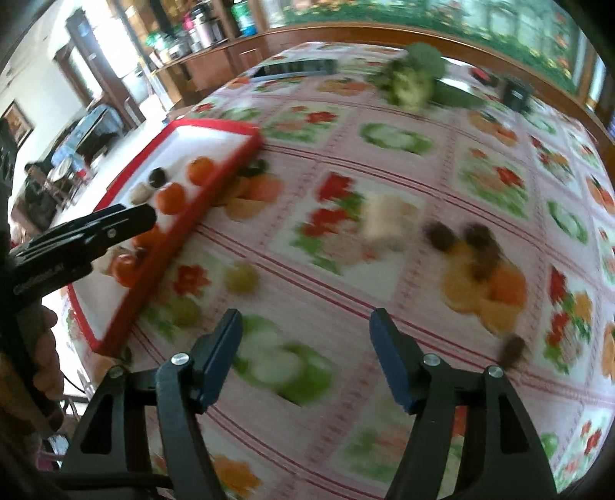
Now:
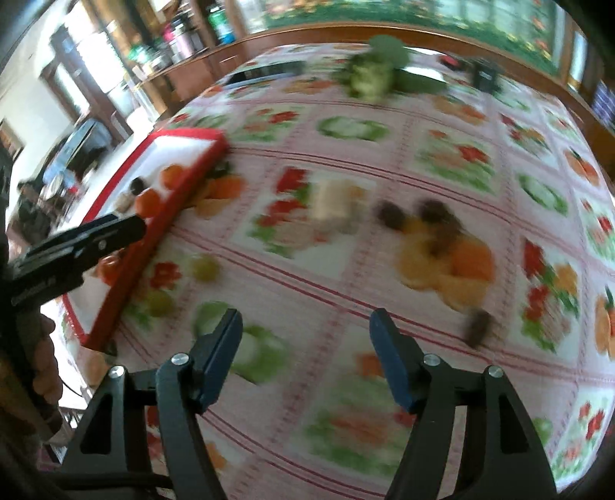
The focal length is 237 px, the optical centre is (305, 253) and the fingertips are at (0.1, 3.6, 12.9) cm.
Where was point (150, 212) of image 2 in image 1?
[174, 208]
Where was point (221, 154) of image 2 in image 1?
[255, 151]
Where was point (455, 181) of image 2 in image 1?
[494, 204]
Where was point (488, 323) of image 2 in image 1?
[519, 347]
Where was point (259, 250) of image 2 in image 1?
[303, 261]
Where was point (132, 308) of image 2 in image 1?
[150, 313]
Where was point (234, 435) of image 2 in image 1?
[270, 455]
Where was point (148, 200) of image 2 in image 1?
[172, 194]
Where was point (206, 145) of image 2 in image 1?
[238, 139]
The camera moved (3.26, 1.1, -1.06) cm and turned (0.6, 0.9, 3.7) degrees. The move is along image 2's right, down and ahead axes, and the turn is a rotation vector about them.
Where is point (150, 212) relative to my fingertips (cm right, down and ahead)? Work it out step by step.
In image 1: (174, 208)
Lens distortion: too large to triangulate
Depth by eye ≈ 22.0 cm
Right of the camera ≈ -17.2 cm
Down from the camera ≈ -4.5 cm
From the fingertips = (right, down, depth) − fingertips = (-17.2, -4.5, 22.0) − (0.1, 3.6, 12.9) = (-17.3, -8.1, 9.1) cm
Between the fingers? no
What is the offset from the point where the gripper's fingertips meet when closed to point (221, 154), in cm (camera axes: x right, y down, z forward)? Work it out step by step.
In image 1: (255, 151)
Lens distortion: too large to triangulate
Depth by eye ≈ 24.8 cm
Right of the camera ≈ -9.8 cm
Down from the camera ≈ -11.6 cm
From the fingertips = (right, down, depth) − fingertips = (-9.8, -11.6, 24.8) − (0.1, 3.6, 12.9) = (-9.9, -15.2, 11.9) cm
Between the fingers? no
